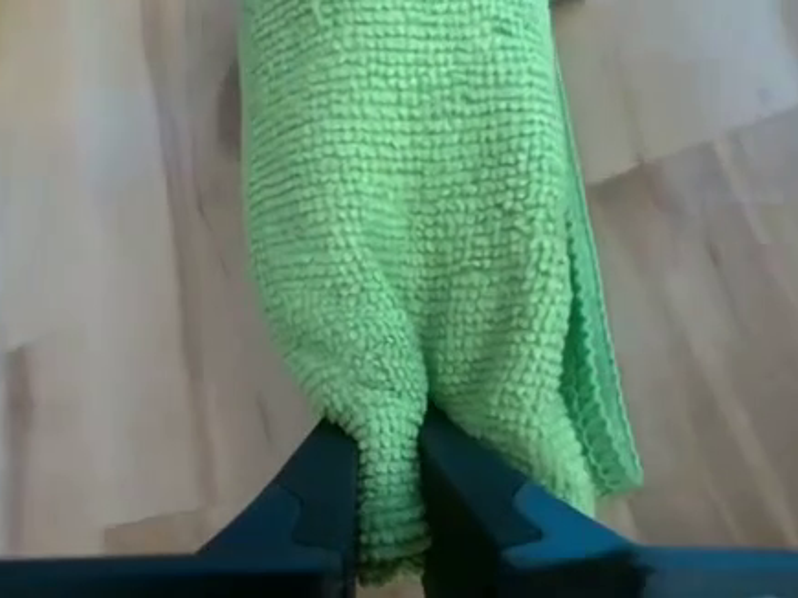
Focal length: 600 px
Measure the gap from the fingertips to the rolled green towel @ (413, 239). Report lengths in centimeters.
~3.6 cm.
